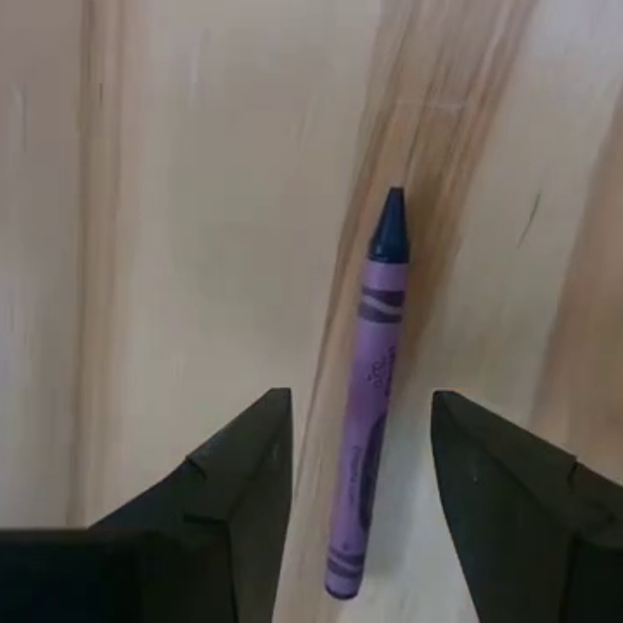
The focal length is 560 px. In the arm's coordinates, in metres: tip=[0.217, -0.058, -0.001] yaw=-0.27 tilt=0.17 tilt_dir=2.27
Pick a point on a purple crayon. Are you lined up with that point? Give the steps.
Purple crayon: at (386, 262)
Going straight down, the gripper lands at: (366, 403)
Offset right in the image ≈ 0.003 m
Offset up in the image ≈ 0.029 m
Image right, in the arm's axes = (cos(yaw), sin(yaw)) = (cos(-0.27), sin(-0.27)) = (0.964, -0.267)
Image up, in the arm's axes = (-sin(yaw), cos(yaw)) = (0.267, 0.964)
Move = offset right × image right + offset up × image up = 0.003 × (0.964, -0.267) + 0.029 × (0.267, 0.964) = (0.011, 0.027) m
New position = tip + move = (0.217, -0.058) + (0.011, 0.027) = (0.228, -0.031) m
Distance to move = √(0.011² + 0.027²) = 0.029 m
Lined up (within 0.02 m)? 0.029 ≥ 0.02, so no
